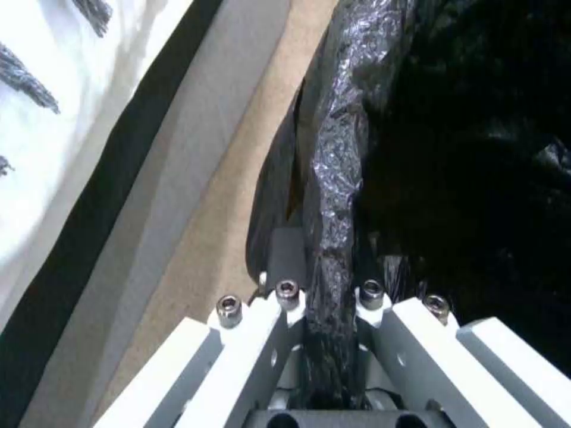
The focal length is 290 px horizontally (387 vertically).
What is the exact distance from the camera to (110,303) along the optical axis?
42.7 cm

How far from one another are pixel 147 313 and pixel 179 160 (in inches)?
8.05

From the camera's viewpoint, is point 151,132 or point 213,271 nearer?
point 151,132

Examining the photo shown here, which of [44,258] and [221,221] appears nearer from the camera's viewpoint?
[44,258]

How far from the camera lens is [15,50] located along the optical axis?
7.03 inches

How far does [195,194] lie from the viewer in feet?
1.871

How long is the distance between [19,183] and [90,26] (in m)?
0.104

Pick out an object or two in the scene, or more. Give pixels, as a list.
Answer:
- trash bin (332, 167)

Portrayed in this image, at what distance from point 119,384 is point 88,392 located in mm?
43

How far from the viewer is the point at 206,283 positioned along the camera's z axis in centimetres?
49.7

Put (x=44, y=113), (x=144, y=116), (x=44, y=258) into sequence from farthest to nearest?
(x=144, y=116) > (x=44, y=258) > (x=44, y=113)

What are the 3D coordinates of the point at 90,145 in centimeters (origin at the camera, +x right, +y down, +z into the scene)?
(-18.5, -5.1, 27.2)

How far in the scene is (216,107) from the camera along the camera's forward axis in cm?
57.5

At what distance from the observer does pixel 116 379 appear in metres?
0.449

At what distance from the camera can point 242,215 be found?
547 mm

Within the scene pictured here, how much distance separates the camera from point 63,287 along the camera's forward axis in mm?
289

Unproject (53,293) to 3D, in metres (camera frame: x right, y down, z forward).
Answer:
(-0.226, 0.055, 0.280)

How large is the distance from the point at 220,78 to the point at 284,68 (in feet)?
0.707
